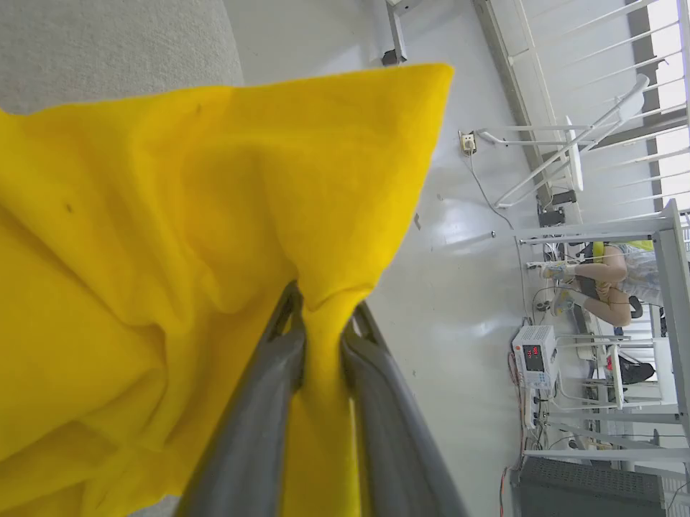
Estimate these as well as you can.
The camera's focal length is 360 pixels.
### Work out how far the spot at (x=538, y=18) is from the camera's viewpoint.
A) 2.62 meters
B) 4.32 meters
A) 2.62 meters

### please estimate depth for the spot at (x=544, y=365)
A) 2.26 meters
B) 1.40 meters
A) 2.26 meters

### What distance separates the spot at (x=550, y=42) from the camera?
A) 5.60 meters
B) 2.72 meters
B) 2.72 meters

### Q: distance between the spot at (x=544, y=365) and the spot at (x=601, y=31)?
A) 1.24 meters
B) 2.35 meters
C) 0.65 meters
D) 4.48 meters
B) 2.35 meters

